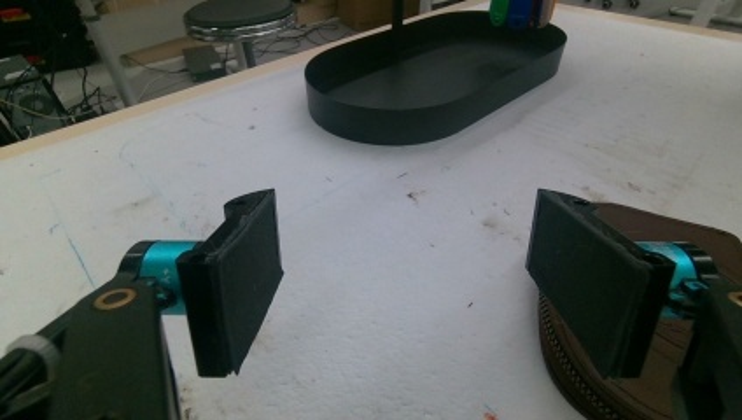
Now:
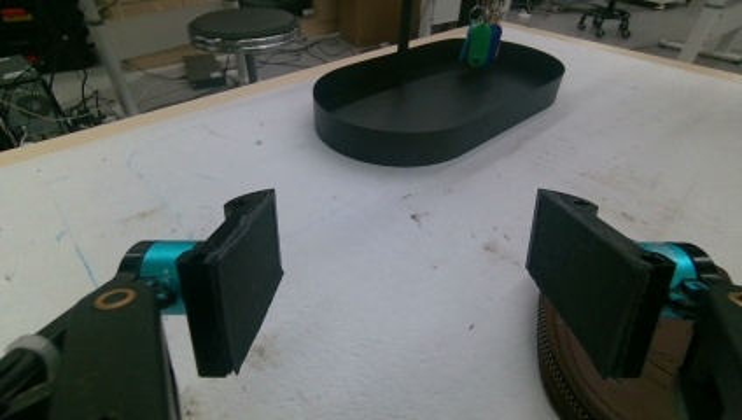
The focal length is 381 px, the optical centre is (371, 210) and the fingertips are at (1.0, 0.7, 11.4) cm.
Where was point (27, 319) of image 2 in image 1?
[19, 313]
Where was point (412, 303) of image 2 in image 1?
[408, 283]
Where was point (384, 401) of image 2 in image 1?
[380, 383]
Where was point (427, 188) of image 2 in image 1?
[425, 165]
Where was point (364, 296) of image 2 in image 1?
[360, 277]
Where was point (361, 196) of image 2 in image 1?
[356, 177]
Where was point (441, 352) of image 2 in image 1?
[439, 331]
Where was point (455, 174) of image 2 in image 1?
[454, 150]
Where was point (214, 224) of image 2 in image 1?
[209, 216]
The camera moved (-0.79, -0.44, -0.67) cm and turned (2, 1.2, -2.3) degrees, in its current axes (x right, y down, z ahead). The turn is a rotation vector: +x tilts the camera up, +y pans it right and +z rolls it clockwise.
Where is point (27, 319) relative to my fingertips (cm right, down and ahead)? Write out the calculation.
In image 1: (19, 313)
Lens distortion: small
With the camera's turn undone = (19, 313) rotated by (-2, -1.2, 2.3) degrees = (-4, 315)
Shift in x = -4 - 27 = -31 px
Pixels from centre = -4 - 371 = -375 px
Depth = (focal length · move right - pixels from centre · move ahead) / shift = (381 · (-0.79) - (-375) · (-0.67)) / (-31) = (-300.99 - 251.25) / (-31) = -552.24 / (-31) = 17.8 cm
Right of the camera ≈ -16.2 cm
Down from the camera ≈ 5.2 cm
From the fingertips = (right, down, depth) - fingertips = (-16.2, 5.2, 17.8) - (1.0, 0.7, 11.4) = (-17.2, 4.5, 6.4) cm
Would closing now pinch that exact spot? no
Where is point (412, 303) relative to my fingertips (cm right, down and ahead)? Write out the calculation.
In image 1: (408, 283)
Lens distortion: small
With the camera's turn undone = (408, 283) rotated by (-2, -1.2, 2.3) degrees = (397, 298)
Shift in x = 397 - 412 = -15 px
Pixels from centre = 397 - 371 = 26 px
Depth = (focal length · move right - pixels from centre · move ahead) / shift = (381 · (-0.79) - 26 · (-0.67)) / (-15) = (-300.99 - (-17.42)) / (-15) = -283.57 / (-15) = 18.9 cm
Right of the camera = (x - centre x) · depth / focal length = (412 - 371) · 18.9 / 381 = 2.0 cm
Down from the camera = (y - centre y) · depth / focal length = (303 - 210) · 18.9 / 381 = 4.6 cm
From the fingertips = (right, down, depth) - fingertips = (2.0, 4.6, 18.9) - (1.0, 0.7, 11.4) = (1.0, 3.9, 7.5) cm
Would closing now pinch that exact spot? no
